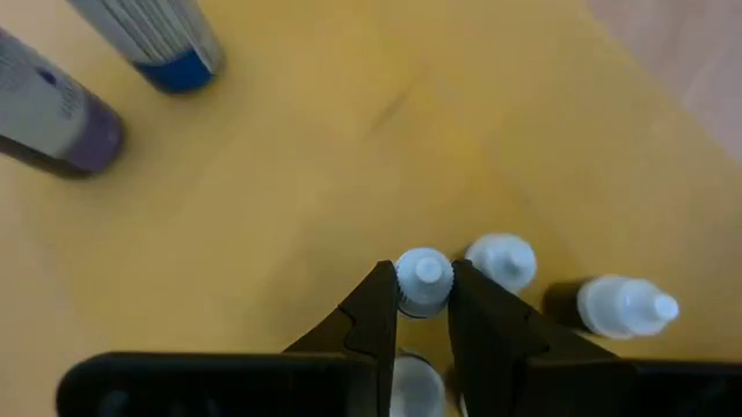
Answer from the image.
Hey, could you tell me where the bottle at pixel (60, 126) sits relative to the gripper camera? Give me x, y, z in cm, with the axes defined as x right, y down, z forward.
(-10.4, -2.8, 12.2)
